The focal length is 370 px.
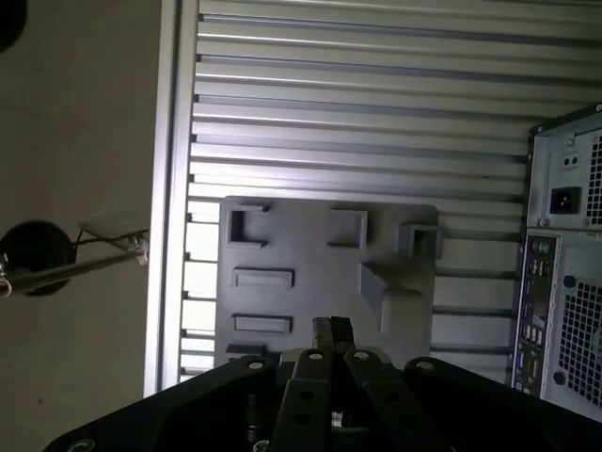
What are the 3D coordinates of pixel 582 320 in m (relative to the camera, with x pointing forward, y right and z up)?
(0.289, 0.221, -0.071)

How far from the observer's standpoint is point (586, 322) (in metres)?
0.283

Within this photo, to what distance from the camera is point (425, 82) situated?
36.6 cm

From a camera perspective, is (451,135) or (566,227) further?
(451,135)

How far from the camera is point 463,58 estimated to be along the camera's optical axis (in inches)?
14.35

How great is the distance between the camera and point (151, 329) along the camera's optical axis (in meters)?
0.378

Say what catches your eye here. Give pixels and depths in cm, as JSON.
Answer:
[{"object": "flat grey plastic holder tray", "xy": [309, 274], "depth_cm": 36.8}]

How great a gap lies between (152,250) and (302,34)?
261 mm

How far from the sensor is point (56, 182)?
44.76 inches

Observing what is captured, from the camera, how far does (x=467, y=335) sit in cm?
38.0

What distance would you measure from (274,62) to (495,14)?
0.222 m

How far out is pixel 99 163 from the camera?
3.707 feet

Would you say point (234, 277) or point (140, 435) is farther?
point (234, 277)

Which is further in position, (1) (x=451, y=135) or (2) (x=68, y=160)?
(2) (x=68, y=160)

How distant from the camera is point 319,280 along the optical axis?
368mm

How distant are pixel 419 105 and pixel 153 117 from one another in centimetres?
96.6

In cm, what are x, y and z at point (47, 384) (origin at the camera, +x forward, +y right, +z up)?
(115.4, -79.8, -48.5)

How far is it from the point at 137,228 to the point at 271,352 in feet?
2.989
